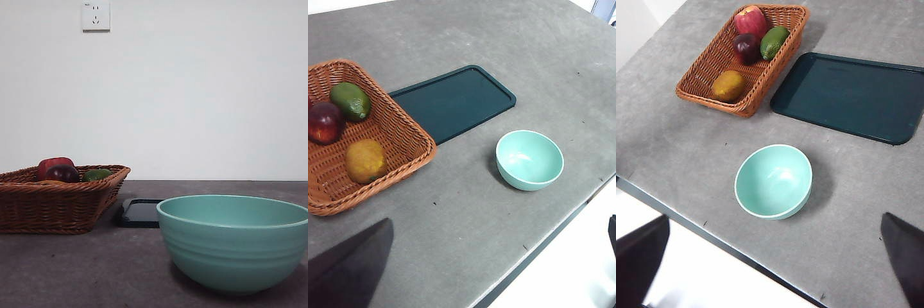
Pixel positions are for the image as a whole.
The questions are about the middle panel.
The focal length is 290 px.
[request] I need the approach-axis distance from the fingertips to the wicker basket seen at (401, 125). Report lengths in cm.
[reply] 37.1 centimeters along the approach axis.
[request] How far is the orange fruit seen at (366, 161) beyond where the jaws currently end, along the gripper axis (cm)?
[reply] 29.1 centimeters or so.
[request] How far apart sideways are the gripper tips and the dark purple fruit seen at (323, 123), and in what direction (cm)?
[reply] Roughly 27.5 centimeters to the left.
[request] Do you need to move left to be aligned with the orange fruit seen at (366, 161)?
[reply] yes
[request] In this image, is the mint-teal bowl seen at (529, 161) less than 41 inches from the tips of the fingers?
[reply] yes
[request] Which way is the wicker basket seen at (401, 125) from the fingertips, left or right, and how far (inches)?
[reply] Best guess: 6.7 inches to the left.
